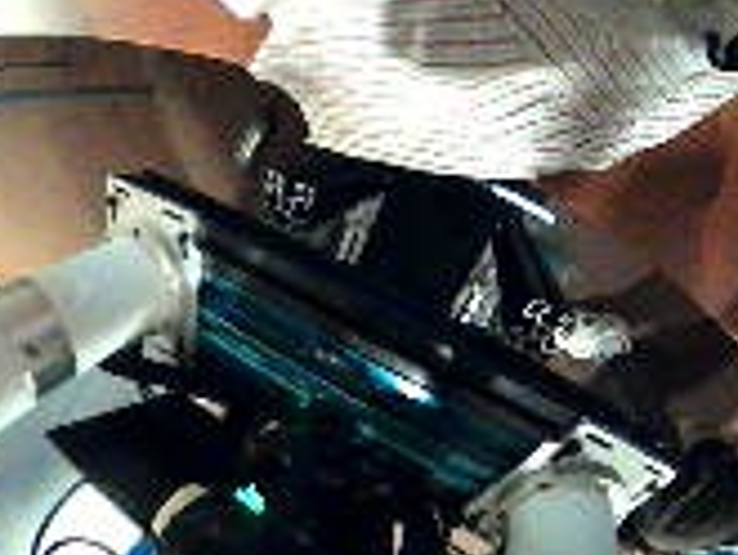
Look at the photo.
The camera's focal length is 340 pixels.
The distance from the camera to point x=561, y=449 comes out to 9 inches.
Point x=284, y=29 and point x=561, y=449 sit about 13 inches from each other.
Of point x=512, y=11 and point x=185, y=315, the one nearer the lens is point x=512, y=11.
Taking depth into account, point x=185, y=315 and point x=583, y=190 are 13 inches apart.
Looking through the camera, point x=583, y=190 is about 5 inches away.
